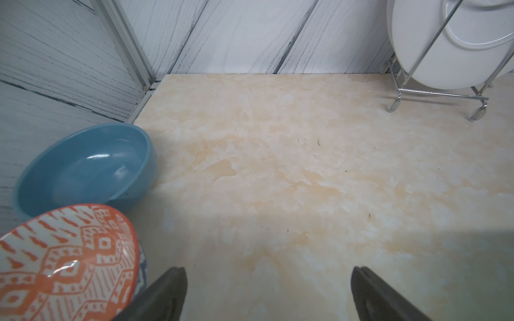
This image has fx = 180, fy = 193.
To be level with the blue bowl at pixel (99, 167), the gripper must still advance twelve centimetres.
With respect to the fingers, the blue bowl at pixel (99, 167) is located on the left.
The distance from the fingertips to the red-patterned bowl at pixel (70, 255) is sixteen centimetres.
